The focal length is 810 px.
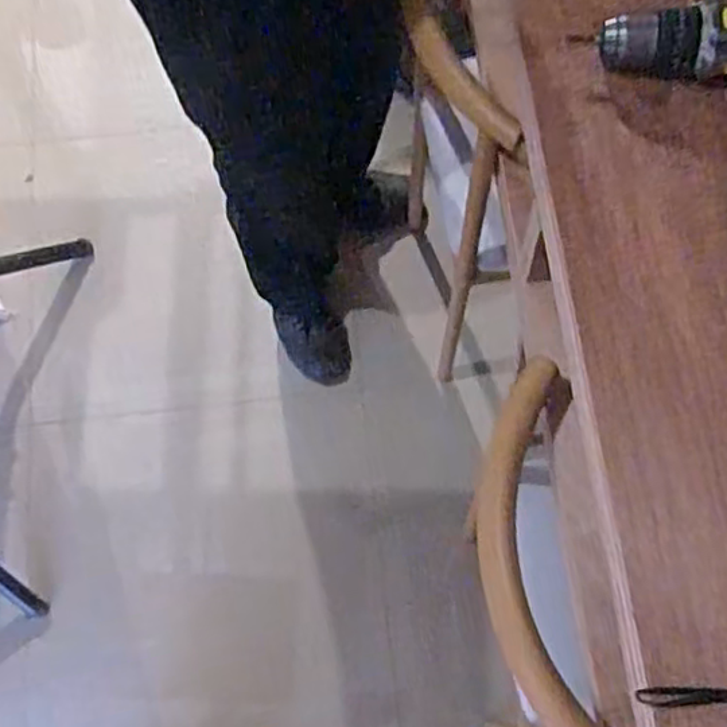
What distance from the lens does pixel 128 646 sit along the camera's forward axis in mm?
1403

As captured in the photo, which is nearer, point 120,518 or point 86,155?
point 120,518

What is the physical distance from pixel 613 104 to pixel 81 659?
1.211 meters

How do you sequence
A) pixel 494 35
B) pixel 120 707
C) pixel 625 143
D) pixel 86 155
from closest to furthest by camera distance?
pixel 625 143 < pixel 494 35 < pixel 120 707 < pixel 86 155

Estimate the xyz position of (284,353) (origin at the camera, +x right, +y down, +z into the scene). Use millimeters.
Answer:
(-142, -11, 1528)

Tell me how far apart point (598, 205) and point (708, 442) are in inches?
8.93

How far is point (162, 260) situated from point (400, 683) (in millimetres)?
895

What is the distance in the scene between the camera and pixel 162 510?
4.839 feet

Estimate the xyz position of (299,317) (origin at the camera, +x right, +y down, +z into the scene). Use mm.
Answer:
(-114, -78, 1525)

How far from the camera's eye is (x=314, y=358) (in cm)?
152.9

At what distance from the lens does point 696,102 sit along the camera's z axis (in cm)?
70.7

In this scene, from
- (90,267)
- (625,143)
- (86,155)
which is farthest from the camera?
(86,155)

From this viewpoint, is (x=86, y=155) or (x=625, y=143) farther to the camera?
(x=86, y=155)

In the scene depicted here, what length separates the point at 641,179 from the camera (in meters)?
0.714

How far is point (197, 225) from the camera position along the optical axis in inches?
66.57

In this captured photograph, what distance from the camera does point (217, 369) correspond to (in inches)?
60.41

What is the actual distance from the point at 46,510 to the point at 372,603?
602 mm

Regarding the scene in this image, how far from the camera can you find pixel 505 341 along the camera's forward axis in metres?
1.488

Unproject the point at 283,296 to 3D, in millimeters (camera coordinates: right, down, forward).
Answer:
(-142, -113, 1518)

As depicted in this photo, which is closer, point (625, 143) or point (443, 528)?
point (625, 143)

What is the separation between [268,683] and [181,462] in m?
0.430

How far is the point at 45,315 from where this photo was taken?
5.167 ft

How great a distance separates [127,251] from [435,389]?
0.638m
